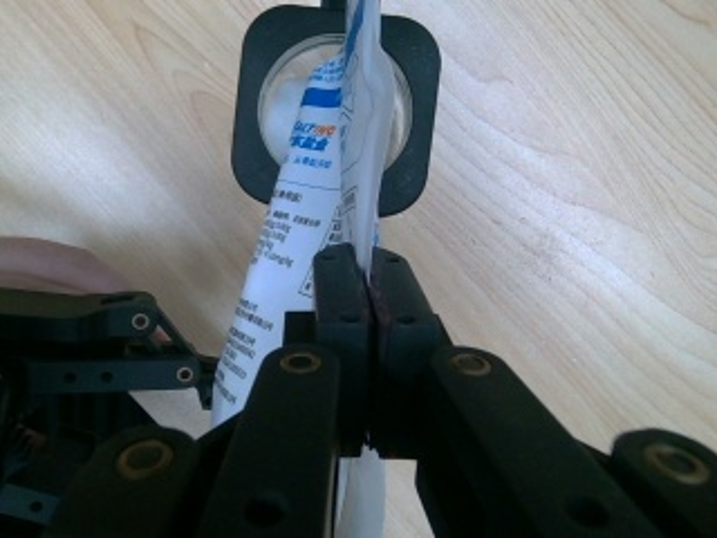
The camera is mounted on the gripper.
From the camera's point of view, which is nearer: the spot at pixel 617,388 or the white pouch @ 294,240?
white pouch @ 294,240

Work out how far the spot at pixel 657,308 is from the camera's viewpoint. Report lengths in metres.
0.284

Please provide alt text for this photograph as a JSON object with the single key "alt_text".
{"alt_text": "Black gripper jaws and a white printed packet above a light wood-grain surface, with a dark rounded-square object behind."}

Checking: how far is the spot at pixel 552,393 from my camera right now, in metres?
0.282

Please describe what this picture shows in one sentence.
A black mechanical gripper holds a white packet with blue and black printing over a light wood-grain surface, with a dark rounded-square object with a circular centre behind it and another black mechanism at the left.

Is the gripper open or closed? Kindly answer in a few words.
Closed on the packet.

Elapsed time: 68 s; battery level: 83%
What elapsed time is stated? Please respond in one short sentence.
The stated elapsed time is 68 s.

